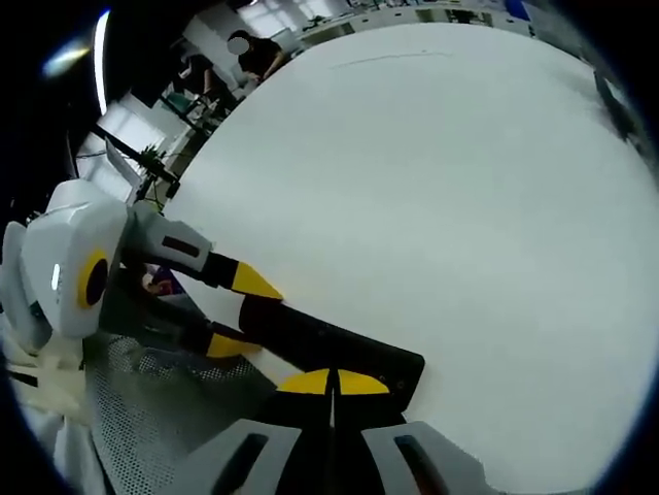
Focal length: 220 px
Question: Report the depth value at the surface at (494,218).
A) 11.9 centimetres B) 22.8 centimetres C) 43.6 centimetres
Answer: A) 11.9 centimetres

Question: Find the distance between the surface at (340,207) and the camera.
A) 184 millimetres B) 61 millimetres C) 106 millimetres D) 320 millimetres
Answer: A) 184 millimetres

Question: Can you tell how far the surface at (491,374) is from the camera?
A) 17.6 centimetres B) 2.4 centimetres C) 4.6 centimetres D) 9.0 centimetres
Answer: D) 9.0 centimetres

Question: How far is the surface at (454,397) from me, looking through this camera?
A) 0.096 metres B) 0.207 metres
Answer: A) 0.096 metres

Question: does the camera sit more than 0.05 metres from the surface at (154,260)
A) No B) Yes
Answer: B) Yes

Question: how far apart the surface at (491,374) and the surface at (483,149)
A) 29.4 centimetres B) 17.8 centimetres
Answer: B) 17.8 centimetres

